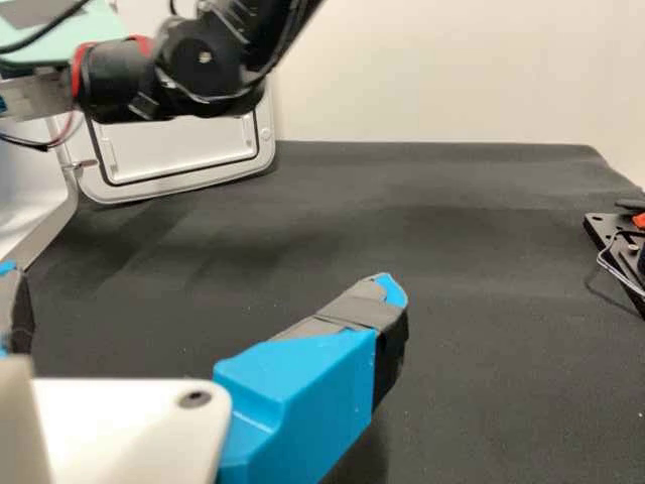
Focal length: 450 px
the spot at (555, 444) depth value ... 0.245 metres.
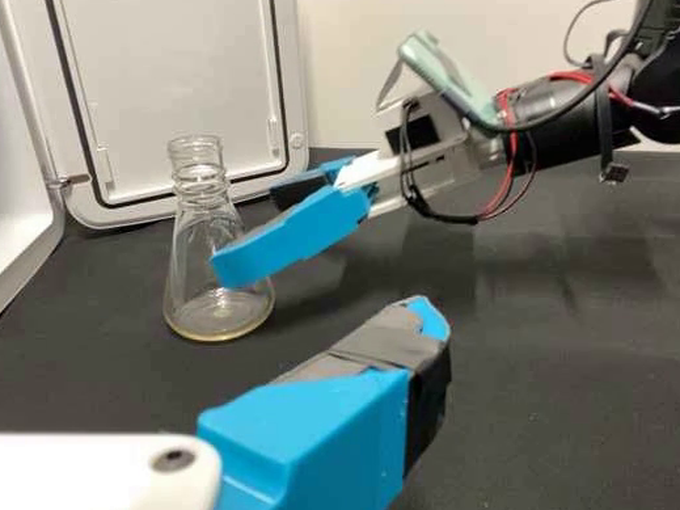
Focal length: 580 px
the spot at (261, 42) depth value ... 0.605 metres.
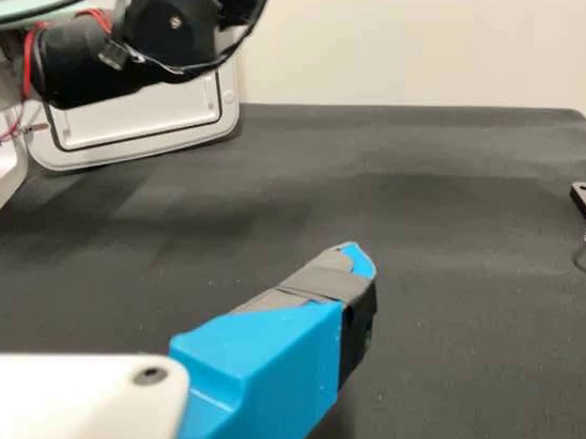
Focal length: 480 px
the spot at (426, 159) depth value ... 0.570 metres.
